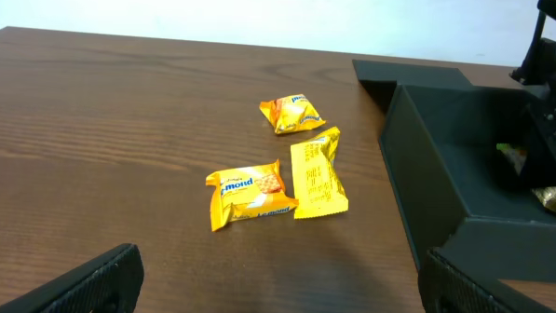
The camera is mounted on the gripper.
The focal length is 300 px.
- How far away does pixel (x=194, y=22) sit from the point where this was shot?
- about 58.0 centimetres
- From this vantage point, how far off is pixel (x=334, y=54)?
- about 57.8 centimetres
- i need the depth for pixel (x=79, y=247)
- about 25.5 centimetres
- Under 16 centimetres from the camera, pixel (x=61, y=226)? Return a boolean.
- false
